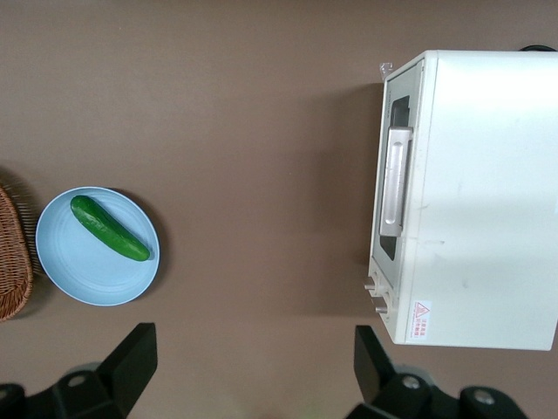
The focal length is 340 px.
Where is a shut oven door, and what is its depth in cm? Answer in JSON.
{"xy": [394, 195], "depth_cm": 40.7}
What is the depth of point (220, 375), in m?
0.684
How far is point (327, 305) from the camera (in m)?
0.647
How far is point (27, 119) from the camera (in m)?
0.577
